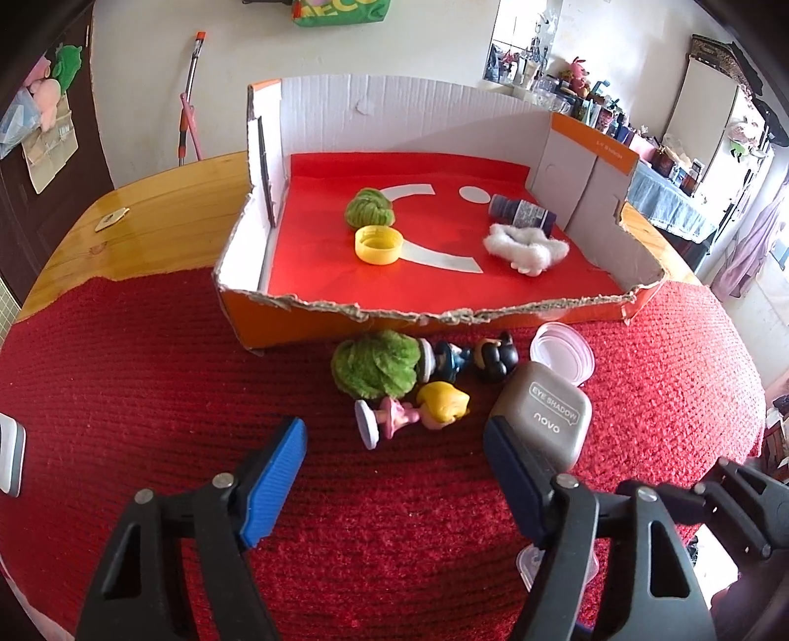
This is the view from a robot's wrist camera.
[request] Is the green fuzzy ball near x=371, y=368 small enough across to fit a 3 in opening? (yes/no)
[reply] yes
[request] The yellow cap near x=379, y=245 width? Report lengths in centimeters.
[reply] 3.0 cm
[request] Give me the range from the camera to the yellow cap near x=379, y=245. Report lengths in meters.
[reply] 0.191 m
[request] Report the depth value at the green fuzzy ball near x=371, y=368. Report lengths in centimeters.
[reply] 11.6 cm
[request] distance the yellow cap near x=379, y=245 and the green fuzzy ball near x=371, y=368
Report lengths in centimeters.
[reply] 10.5 cm
